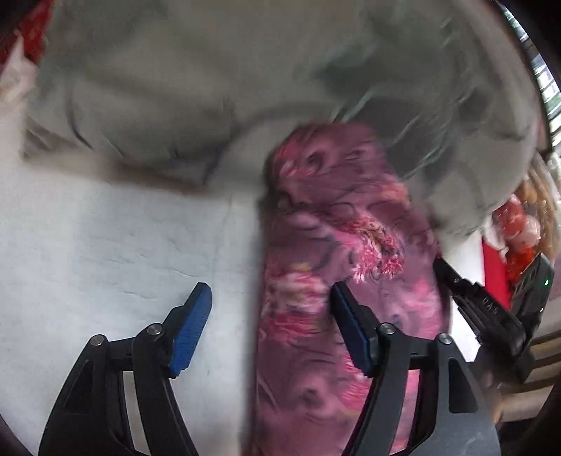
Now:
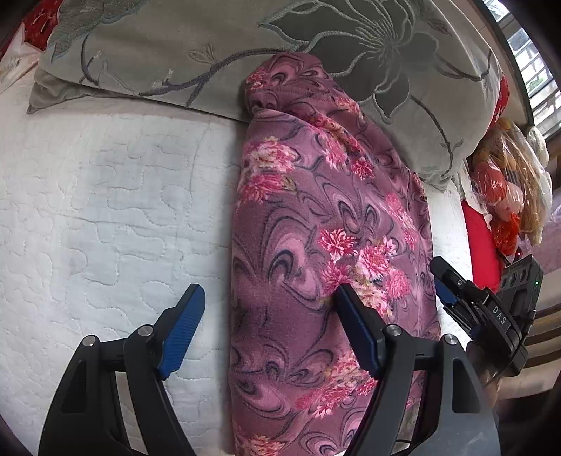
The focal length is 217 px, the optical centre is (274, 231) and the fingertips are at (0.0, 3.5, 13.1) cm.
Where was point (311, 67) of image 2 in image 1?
[356, 145]
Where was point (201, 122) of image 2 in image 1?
[221, 203]
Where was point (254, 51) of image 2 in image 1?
[285, 113]
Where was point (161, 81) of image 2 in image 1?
[168, 149]
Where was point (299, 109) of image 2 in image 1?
[338, 211]
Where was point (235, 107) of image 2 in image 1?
[260, 185]
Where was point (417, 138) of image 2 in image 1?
[455, 203]
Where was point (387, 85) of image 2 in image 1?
[437, 154]
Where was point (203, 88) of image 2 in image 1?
[221, 162]
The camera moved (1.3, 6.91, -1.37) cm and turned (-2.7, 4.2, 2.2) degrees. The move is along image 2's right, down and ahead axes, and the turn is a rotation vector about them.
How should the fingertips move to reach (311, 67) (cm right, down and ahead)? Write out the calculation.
Match in image 1: (356, 145)
Lens distortion: too large to triangulate
Estimated depth: about 14.3 cm
Right of the camera: about 3.2 cm
Down from the camera: about -13.9 cm
Offset = (right, down, depth) - fingertips = (3.2, -13.9, 14.3) - (0.0, 3.5, 13.1) = (3.2, -17.4, 1.2) cm
Between the fingers? no
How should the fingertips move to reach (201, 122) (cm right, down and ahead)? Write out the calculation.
Match in image 1: (221, 203)
Lens distortion: too large to triangulate
Estimated depth: about 16.2 cm
Right of the camera: about -6.3 cm
Down from the camera: about -9.4 cm
Offset = (right, down, depth) - fingertips = (-6.3, -9.4, 16.2) - (0.0, 3.5, 13.1) = (-6.3, -12.9, 3.1) cm
Between the fingers? no
